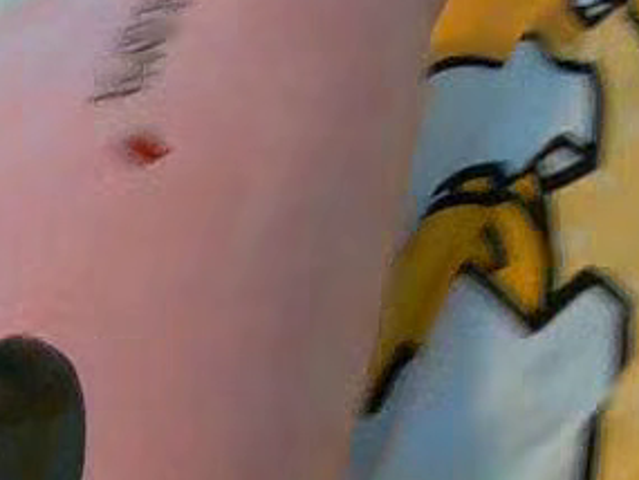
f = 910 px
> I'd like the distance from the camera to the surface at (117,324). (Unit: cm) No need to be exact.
18
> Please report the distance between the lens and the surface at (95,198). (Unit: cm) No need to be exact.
20
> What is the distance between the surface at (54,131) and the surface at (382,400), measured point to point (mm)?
112
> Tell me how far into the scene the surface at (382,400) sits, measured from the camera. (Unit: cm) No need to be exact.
25
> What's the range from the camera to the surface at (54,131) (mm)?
212
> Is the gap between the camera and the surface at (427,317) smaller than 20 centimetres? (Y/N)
N
